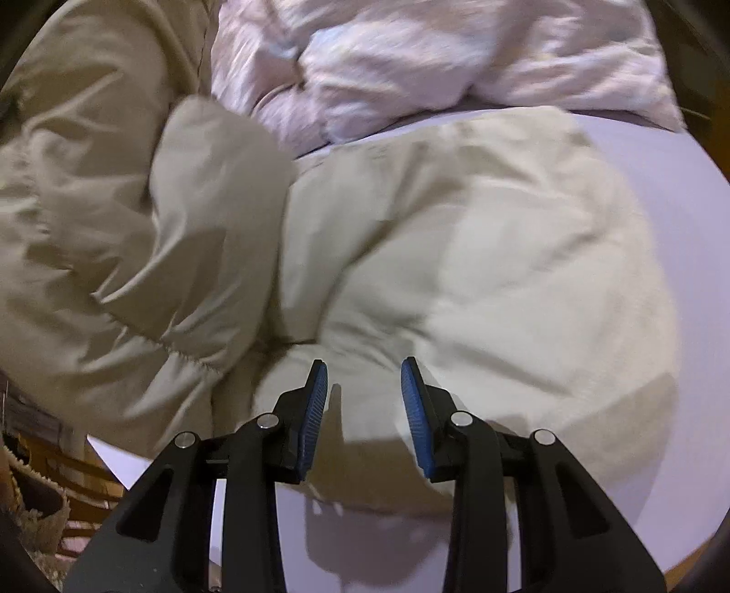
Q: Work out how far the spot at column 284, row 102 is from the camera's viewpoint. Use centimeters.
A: approximately 32.2 cm
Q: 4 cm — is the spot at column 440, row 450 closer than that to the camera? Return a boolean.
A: false
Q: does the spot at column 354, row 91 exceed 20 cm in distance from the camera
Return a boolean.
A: true
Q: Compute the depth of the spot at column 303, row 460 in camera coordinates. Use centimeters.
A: approximately 6.8 cm
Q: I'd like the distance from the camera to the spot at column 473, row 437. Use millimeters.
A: approximately 67 mm
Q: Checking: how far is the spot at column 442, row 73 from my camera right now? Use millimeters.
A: approximately 239 mm
